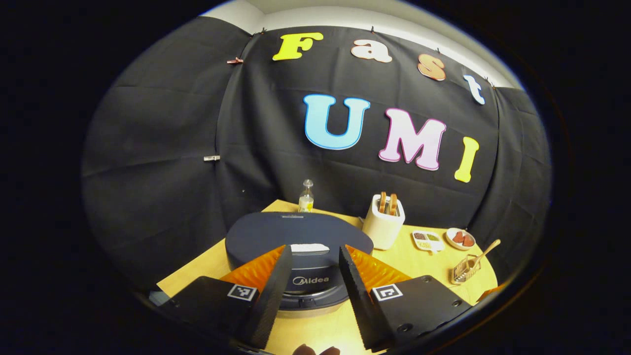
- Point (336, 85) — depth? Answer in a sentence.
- Seen from the camera, point (336, 85) lies at a depth of 68.2 cm.
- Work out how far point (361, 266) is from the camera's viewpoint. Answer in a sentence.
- The distance from the camera to point (361, 266) is 10.6 cm.
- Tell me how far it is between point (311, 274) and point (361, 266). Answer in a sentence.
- Measured point to point, point (311, 274) and point (361, 266) are 5.9 cm apart.
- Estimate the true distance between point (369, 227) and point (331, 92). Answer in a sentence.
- Going straight from point (369, 227) to point (331, 92) covers 72.6 cm.
